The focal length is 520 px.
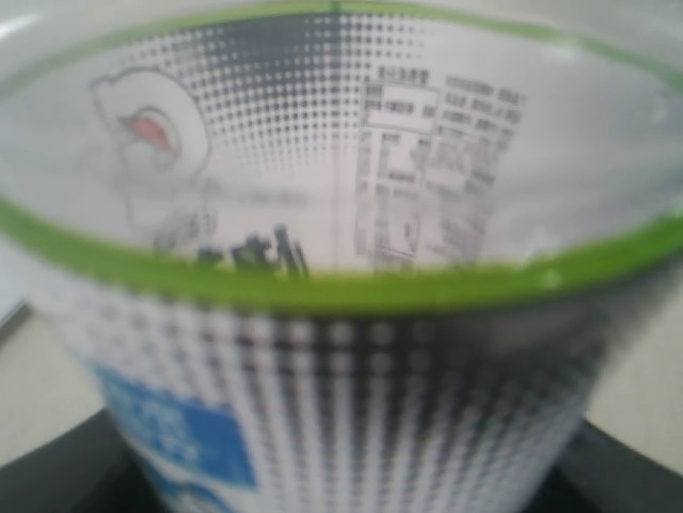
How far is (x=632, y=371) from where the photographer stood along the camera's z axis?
0.19 meters

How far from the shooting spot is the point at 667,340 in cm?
19.7

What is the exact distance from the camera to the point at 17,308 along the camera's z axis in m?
0.23

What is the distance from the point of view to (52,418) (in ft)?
0.61

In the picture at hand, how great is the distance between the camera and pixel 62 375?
0.20 metres
